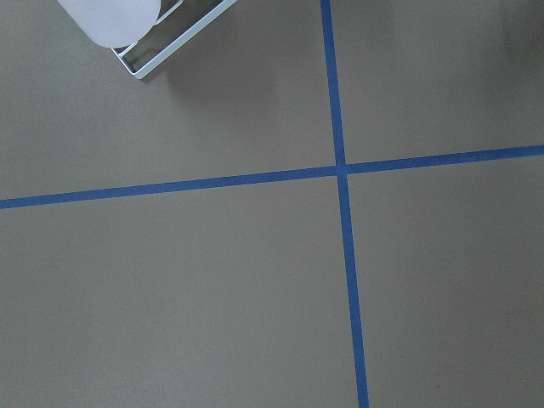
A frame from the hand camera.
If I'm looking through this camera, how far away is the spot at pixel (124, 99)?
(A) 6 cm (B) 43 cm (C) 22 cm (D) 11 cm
B
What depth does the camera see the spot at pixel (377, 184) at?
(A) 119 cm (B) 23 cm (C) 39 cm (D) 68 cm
C
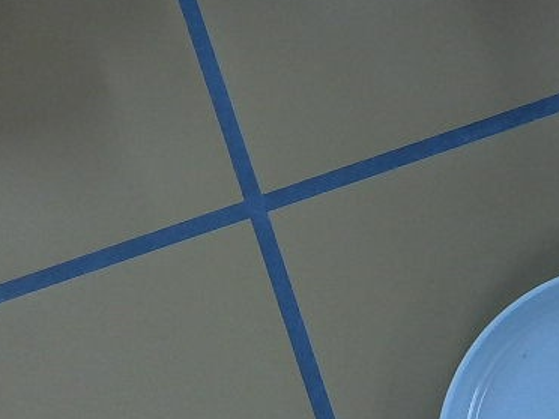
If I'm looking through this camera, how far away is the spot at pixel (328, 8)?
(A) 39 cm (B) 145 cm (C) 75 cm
A
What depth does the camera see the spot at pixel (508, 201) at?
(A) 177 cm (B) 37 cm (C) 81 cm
B
